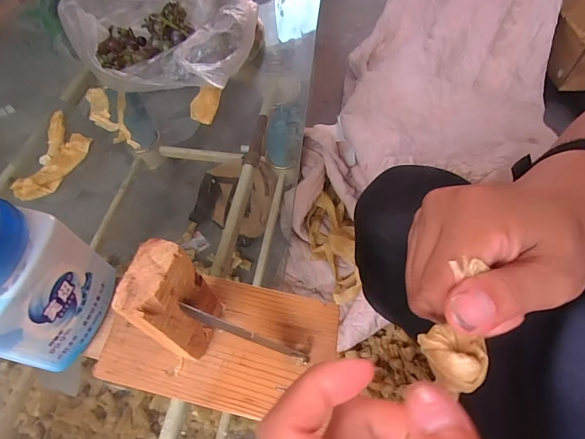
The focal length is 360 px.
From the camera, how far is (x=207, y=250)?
83.9 centimetres

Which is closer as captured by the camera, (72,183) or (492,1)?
(72,183)

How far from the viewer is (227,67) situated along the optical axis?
0.374 m

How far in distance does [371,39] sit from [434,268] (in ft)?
3.379

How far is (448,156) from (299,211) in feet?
1.131

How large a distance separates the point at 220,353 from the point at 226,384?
0.020 m

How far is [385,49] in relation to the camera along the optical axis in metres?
1.035

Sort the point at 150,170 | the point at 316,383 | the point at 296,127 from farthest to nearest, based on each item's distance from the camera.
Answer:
the point at 150,170 → the point at 296,127 → the point at 316,383

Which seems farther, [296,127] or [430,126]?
[430,126]

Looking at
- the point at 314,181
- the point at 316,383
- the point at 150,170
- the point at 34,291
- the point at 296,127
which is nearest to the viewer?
the point at 316,383

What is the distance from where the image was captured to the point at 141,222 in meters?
0.881

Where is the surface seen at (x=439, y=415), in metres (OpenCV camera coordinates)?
(0.044, 0.059, 0.109)

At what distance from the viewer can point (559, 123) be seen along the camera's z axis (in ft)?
3.737

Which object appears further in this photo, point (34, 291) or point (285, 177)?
point (285, 177)

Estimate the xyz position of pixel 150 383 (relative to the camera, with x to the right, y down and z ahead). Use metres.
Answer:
(-0.096, 0.111, 0.247)

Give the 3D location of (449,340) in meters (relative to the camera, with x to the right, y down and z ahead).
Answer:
(0.062, 0.048, 0.143)

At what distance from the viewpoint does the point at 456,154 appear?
0.791 meters

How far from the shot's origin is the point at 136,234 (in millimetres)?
868

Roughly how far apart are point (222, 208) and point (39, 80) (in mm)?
1002

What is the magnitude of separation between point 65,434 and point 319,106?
0.961m

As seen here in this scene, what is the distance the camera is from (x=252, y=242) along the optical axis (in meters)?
0.825

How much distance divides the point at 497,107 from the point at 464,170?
263mm

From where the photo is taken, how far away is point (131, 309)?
177 mm
